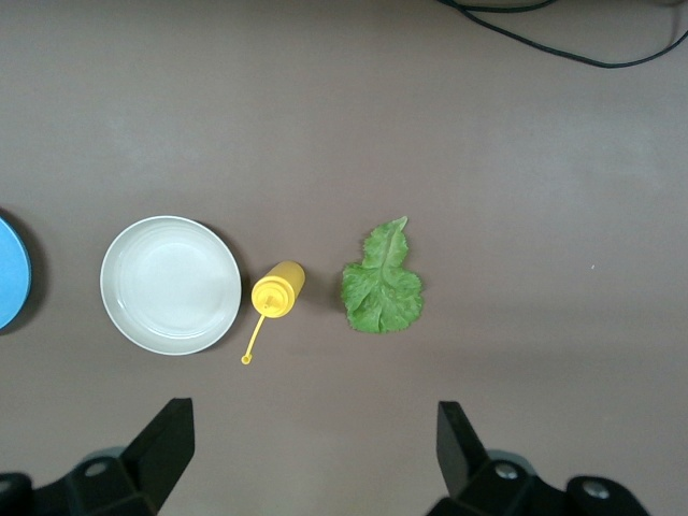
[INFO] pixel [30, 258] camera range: 60.2 cm.
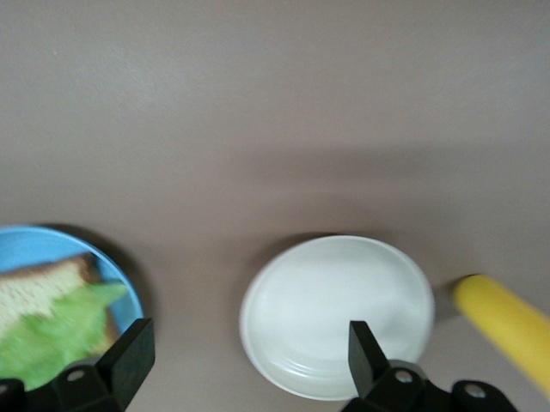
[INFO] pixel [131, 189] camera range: 32.3 cm.
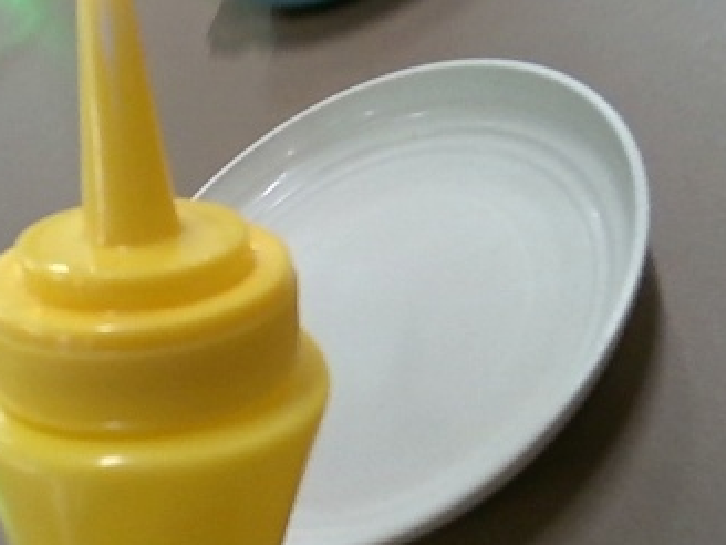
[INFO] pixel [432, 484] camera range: 23.4 cm.
